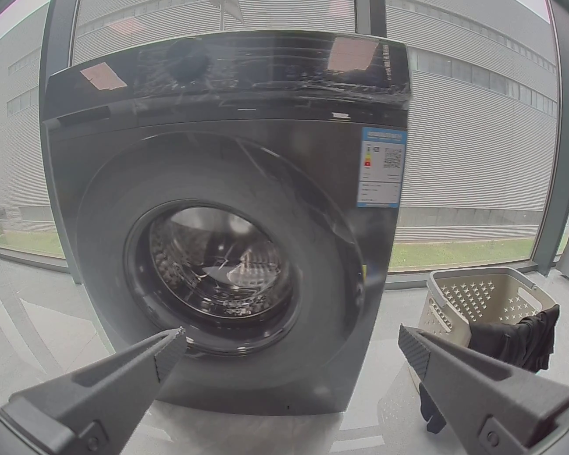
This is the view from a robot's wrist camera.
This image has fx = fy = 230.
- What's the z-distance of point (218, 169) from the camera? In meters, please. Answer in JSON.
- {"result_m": 0.29}
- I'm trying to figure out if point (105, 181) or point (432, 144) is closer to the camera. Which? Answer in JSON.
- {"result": "point (105, 181)"}
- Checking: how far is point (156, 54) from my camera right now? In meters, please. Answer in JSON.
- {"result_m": 0.23}
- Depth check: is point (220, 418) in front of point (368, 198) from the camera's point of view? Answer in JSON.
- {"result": false}
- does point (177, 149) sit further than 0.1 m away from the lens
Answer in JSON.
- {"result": true}
